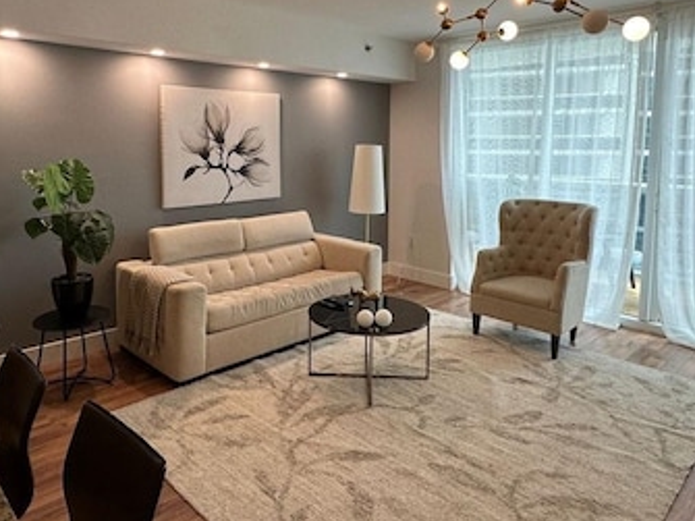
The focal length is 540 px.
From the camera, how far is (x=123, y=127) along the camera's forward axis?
146 inches

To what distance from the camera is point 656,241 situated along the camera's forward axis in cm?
434

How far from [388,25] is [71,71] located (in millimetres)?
2688

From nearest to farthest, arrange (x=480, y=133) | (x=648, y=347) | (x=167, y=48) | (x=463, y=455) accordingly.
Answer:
1. (x=463, y=455)
2. (x=167, y=48)
3. (x=648, y=347)
4. (x=480, y=133)

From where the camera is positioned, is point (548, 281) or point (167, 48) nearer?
point (167, 48)

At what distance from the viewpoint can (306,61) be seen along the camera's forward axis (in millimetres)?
4348

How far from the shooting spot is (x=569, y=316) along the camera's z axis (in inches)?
157

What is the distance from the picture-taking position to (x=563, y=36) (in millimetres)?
4438

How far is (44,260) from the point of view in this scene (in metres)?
3.52

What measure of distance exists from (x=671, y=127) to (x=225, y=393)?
3.68m

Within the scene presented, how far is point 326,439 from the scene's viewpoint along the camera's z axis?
2.91 m

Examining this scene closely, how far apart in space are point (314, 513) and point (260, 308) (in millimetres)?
1569

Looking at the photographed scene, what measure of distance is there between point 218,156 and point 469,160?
2449 millimetres

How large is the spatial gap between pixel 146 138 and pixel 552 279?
3.29 meters

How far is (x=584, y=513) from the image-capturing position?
2.48 meters

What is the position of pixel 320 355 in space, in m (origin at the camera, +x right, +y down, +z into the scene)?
(-0.21, 0.65, 3.95)

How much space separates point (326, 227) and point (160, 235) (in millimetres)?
2006

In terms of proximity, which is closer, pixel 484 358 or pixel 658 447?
pixel 658 447

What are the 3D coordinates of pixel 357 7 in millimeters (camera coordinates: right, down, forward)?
(73, -1971, 3958)

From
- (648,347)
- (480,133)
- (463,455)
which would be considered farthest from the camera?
(480,133)

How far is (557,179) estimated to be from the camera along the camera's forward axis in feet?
15.5

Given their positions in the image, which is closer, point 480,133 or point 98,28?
point 98,28

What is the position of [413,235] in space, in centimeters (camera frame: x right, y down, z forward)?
(70, -31, 596)
